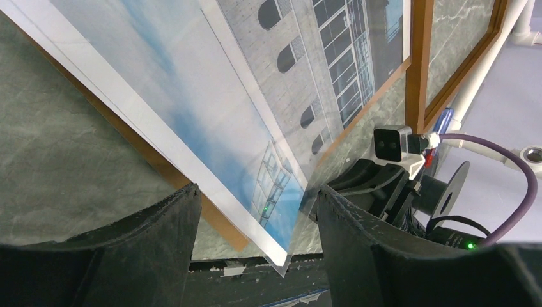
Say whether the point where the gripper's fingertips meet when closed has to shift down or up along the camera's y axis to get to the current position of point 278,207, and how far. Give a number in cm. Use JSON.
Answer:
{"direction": "down", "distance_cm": 3.3}

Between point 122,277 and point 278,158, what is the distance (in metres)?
0.179

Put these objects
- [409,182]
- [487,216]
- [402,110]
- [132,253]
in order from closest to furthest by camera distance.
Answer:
[132,253] → [409,182] → [402,110] → [487,216]

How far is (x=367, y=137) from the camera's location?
35.6 cm

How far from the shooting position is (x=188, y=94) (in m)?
0.162

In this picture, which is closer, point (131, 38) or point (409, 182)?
point (131, 38)

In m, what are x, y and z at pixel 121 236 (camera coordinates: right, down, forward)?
(-0.041, 0.022, 0.076)

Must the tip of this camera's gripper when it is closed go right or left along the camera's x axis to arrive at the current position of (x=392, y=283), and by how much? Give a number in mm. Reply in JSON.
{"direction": "right", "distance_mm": 32}

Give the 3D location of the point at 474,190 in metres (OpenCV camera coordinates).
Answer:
(0.533, 0.093, 0.711)

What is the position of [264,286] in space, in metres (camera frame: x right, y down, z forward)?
(-0.007, 0.151, 0.317)

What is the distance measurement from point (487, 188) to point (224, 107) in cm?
78.6

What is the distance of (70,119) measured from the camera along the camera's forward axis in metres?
0.131

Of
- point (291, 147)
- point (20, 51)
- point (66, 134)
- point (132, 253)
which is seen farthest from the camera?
point (291, 147)

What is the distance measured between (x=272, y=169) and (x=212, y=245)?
8.2 cm

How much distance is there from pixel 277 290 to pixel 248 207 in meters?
0.168

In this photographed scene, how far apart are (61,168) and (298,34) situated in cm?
17.1

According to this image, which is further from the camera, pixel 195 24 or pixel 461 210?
pixel 461 210

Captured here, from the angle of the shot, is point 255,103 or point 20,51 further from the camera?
point 255,103

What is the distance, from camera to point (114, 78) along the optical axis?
0.439ft

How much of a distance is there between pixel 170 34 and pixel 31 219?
0.116m

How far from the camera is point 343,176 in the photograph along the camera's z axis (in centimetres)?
34.2

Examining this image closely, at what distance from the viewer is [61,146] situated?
133 millimetres

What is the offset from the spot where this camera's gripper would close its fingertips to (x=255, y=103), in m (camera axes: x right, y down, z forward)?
(-0.005, -0.054, 0.050)

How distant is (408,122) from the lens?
0.416 metres

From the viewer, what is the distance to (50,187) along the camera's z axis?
0.447ft

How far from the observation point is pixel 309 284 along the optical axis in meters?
0.403

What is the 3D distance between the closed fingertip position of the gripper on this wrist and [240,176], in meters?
0.068
